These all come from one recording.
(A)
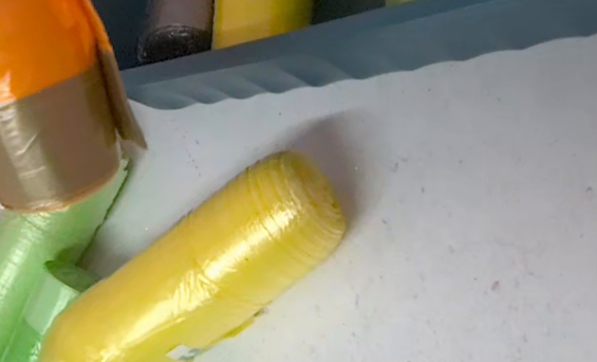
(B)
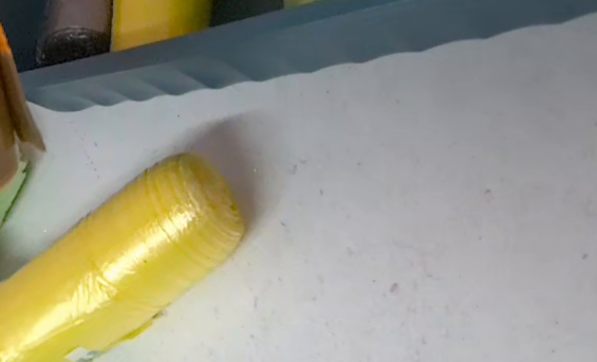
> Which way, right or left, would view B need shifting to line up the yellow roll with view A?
right
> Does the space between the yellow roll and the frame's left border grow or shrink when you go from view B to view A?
grow
